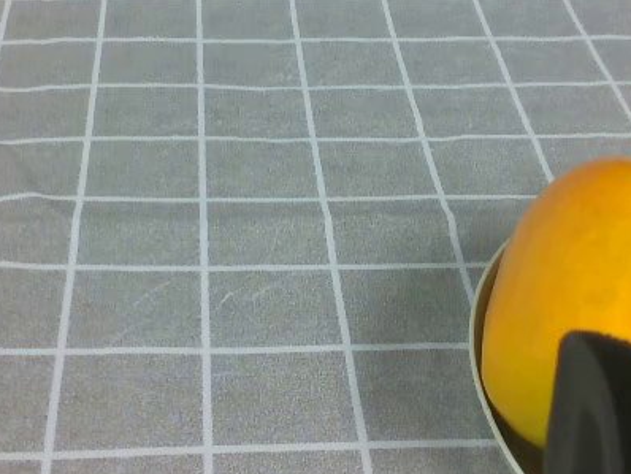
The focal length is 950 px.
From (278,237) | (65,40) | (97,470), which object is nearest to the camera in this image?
(97,470)

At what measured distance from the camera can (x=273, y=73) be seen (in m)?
0.44

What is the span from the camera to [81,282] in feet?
1.11

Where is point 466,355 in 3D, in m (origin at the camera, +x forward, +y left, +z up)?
(0.329, -0.051, -0.040)

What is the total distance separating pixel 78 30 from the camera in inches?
18.13

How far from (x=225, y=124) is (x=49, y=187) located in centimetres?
8.0

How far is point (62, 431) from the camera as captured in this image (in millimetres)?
293

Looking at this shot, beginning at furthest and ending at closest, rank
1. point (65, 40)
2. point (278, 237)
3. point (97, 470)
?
point (65, 40) > point (278, 237) > point (97, 470)

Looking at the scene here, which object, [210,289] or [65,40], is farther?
[65,40]

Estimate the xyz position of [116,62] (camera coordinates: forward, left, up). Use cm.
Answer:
(44.0, 9.3, 8.2)

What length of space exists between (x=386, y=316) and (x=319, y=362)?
1.22 inches

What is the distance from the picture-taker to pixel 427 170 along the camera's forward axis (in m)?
0.39

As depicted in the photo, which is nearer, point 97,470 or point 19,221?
point 97,470

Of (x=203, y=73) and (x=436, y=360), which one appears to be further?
(x=203, y=73)

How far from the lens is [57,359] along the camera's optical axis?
0.31 metres

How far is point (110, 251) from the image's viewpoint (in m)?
0.35

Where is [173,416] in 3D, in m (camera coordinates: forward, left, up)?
(0.299, 0.044, -0.056)

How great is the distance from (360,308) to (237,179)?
83 millimetres

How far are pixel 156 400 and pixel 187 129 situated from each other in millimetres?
142

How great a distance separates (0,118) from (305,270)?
6.23 inches

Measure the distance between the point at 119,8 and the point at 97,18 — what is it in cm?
1.4

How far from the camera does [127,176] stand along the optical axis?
0.38 metres

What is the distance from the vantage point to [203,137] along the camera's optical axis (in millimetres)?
401
